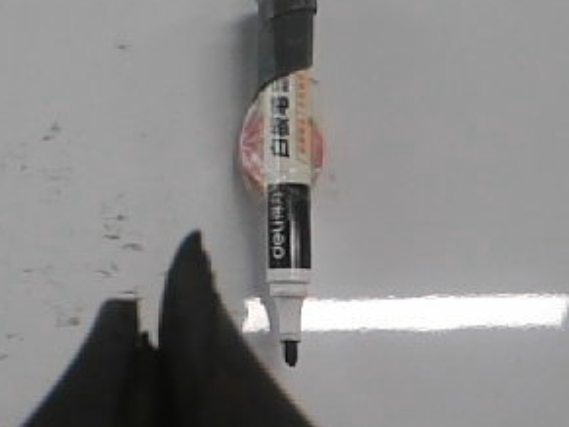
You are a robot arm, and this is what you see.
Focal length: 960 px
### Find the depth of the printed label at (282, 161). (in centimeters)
Roughly 31.1 cm from the viewpoint.

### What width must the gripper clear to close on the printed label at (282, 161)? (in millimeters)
roughly 15 mm

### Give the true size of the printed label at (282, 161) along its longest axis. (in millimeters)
It's about 34 mm long.

